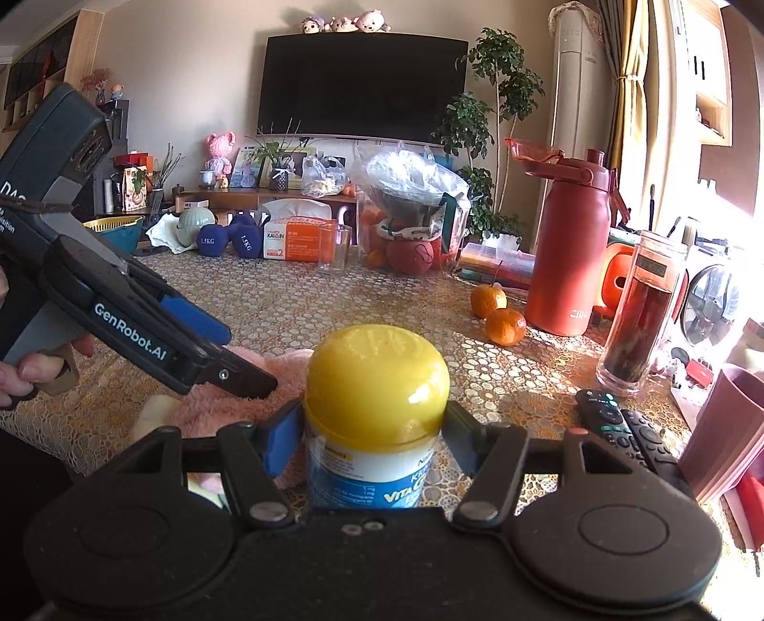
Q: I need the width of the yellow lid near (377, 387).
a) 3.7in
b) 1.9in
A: b
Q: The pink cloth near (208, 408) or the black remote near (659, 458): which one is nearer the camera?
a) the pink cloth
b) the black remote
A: a
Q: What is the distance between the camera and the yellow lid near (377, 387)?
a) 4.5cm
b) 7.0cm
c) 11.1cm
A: c
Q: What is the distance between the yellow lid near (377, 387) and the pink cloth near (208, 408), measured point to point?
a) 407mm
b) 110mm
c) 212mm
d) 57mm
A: b
